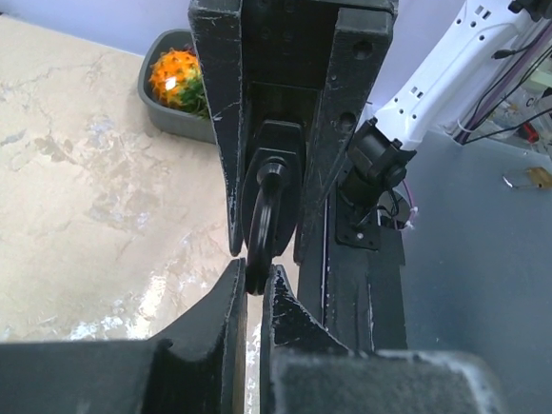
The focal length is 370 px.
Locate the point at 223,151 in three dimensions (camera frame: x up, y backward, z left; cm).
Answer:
(2.7, -18.0, 2.5)

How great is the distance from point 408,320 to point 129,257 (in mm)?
381

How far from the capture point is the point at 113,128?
0.596m

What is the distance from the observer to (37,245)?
1.475ft

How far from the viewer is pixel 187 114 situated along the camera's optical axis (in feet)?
1.850

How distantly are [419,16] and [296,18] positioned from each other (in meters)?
0.649

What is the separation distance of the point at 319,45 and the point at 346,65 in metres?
0.015

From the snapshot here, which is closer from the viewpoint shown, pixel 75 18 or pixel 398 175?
pixel 398 175

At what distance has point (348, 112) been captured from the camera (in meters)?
0.165

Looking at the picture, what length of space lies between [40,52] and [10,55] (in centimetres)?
4.6

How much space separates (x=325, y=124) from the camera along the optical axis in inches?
6.65

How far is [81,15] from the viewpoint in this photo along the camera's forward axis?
74.4 cm

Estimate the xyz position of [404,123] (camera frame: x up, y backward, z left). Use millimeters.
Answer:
(110, -484, -168)

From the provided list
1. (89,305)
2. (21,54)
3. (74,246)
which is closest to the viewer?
(89,305)

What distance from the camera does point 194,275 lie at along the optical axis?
1.564ft

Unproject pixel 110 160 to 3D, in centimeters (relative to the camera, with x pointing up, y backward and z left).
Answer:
(7.0, -55.6, 24.8)

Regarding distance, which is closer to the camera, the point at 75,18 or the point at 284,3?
the point at 284,3

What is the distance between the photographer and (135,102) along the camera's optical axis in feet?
2.124

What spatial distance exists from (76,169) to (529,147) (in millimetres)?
965

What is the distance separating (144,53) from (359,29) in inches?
30.24

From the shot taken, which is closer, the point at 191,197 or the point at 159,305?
the point at 159,305

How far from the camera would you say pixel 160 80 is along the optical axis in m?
0.584

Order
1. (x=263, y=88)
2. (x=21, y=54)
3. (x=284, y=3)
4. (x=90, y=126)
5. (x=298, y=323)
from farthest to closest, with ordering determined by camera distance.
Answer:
(x=21, y=54) > (x=90, y=126) > (x=263, y=88) > (x=284, y=3) > (x=298, y=323)
